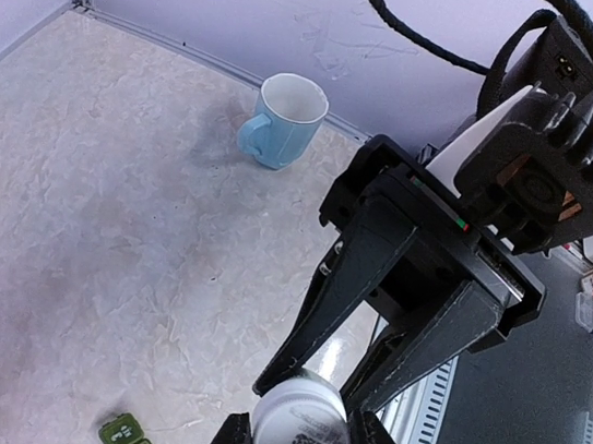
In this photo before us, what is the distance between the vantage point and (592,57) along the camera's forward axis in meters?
0.072

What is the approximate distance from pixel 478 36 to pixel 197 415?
588 mm

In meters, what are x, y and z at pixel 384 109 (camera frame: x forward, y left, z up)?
(0.616, -0.147, 0.188)

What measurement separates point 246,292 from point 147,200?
16.4 centimetres

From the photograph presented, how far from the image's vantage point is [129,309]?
0.380 m

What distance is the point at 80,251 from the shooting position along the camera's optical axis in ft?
1.281

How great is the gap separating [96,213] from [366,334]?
14.00 inches

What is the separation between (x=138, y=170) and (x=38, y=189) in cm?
13.3

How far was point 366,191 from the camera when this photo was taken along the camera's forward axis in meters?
0.139

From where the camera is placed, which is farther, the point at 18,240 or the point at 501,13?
the point at 501,13

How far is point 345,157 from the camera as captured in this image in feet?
1.865

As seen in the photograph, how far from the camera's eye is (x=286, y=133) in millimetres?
438

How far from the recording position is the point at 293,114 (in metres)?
0.474

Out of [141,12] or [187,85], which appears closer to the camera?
[187,85]

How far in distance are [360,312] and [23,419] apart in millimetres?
408

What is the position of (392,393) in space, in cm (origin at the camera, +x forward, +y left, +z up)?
(11.6, -3.2, -5.6)

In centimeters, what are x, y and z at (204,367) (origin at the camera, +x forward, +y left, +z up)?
(37.7, 9.6, -15.2)

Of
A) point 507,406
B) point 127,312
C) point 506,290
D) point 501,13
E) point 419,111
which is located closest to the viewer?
point 506,290

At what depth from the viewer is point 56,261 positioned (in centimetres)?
37.6

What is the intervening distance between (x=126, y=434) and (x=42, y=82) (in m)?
0.505

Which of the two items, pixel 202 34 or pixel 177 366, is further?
pixel 202 34

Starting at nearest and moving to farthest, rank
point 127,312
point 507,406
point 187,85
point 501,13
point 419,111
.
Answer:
1. point 127,312
2. point 501,13
3. point 507,406
4. point 187,85
5. point 419,111

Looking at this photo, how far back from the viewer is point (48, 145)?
434 millimetres
